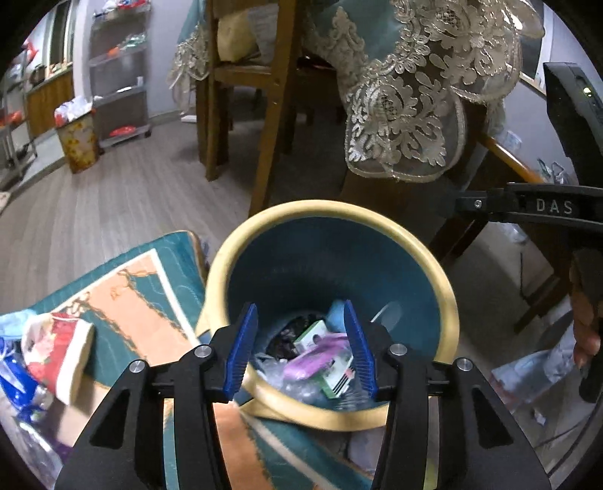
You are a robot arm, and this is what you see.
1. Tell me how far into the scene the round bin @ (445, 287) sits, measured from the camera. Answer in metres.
That's 0.227 m.
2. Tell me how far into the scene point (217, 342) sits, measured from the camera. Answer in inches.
Approximately 3.3 in.
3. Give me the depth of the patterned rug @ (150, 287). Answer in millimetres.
Its depth is about 204 mm.
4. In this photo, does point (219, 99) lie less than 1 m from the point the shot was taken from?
Yes.
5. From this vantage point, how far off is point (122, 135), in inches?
About 34.9 in.
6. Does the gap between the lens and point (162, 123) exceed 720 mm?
Yes.
